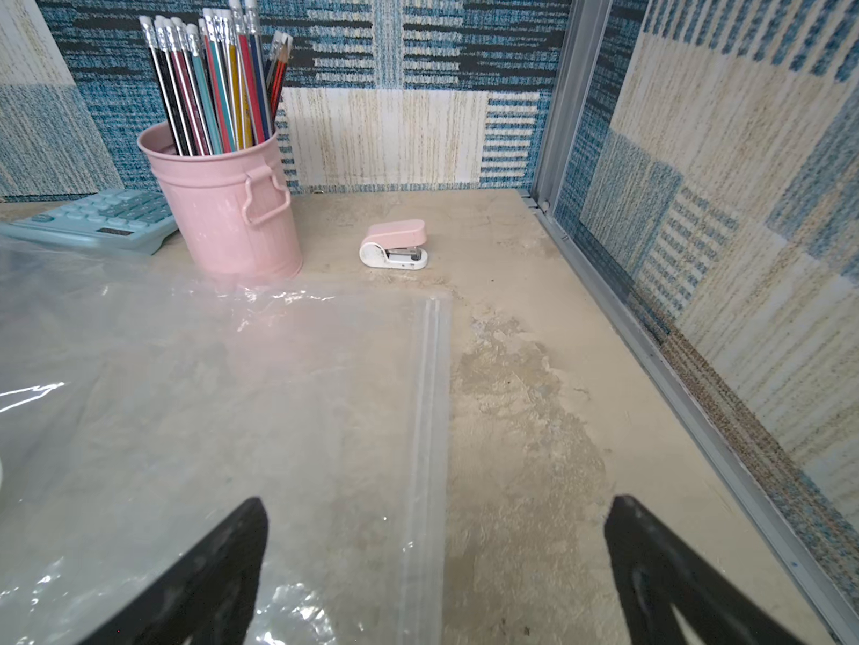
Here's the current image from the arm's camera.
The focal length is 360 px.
Question: How far the fingers are from the zip strip at (427, 419)? [cm]
Answer: 15.4 centimeters away.

